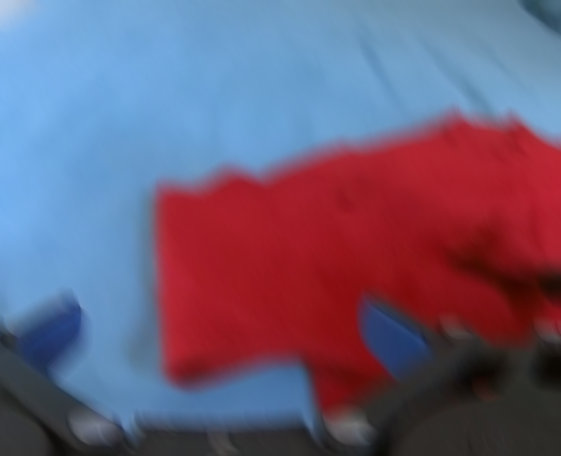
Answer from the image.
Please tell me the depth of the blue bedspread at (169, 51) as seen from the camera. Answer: About 490 mm
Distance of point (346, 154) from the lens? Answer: About 358 mm
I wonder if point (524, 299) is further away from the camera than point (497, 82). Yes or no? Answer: No
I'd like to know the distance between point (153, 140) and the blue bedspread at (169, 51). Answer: About 200 mm
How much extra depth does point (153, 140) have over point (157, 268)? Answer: About 95 mm
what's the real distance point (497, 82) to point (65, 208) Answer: About 550 mm
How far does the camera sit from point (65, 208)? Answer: About 284 mm
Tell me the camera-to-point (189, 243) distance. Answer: About 274 mm
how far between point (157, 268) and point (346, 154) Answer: About 187 mm
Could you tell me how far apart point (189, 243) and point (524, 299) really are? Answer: About 227 mm
